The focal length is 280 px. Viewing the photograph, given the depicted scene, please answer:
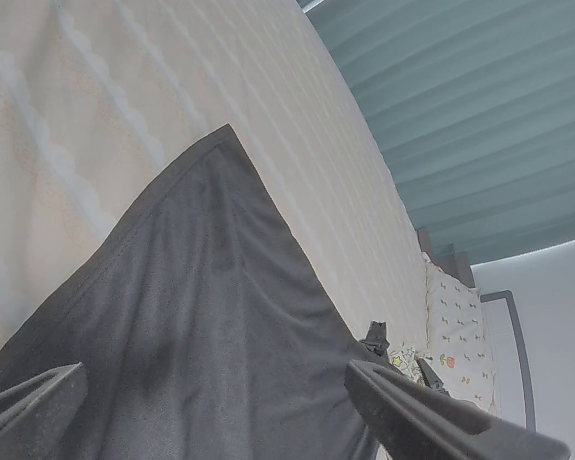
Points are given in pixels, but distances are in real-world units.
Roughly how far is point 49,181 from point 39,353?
0.101 meters

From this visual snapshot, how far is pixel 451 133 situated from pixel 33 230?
1722 millimetres

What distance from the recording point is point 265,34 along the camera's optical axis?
0.510m

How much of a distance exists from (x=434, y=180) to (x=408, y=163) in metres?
0.185

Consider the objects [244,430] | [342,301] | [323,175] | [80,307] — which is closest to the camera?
[80,307]

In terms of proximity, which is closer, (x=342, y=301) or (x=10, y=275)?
(x=10, y=275)

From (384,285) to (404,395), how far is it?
66.1cm

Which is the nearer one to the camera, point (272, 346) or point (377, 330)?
point (272, 346)

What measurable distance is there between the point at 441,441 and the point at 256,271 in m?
0.227

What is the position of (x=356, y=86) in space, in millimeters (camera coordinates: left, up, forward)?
(-385, 738, 1411)

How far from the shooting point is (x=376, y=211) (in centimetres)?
81.7

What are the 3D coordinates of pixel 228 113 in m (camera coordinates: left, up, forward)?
(0.064, 0.136, 0.311)

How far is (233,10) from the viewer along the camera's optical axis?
425mm

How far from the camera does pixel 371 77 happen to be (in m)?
1.366

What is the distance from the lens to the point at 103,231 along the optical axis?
15.4 centimetres

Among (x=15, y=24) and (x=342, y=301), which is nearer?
(x=15, y=24)

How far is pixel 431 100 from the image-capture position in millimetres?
1350

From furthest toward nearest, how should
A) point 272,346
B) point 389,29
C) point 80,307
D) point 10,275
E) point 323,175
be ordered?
point 389,29 > point 323,175 > point 272,346 > point 80,307 > point 10,275

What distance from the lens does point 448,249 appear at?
1.852 m

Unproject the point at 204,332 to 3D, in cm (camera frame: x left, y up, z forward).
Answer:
(6.0, -7.8, 19.9)

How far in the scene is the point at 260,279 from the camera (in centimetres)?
27.3

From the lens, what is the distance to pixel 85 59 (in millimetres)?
164

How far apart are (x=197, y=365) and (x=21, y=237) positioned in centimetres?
14.6
